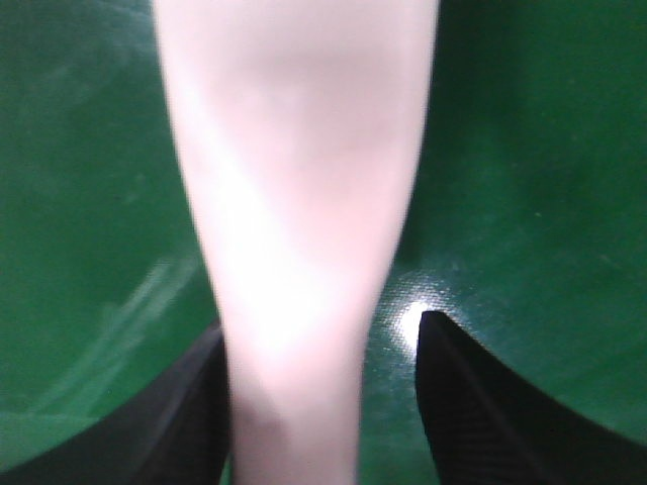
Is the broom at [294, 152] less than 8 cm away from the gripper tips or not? Yes.
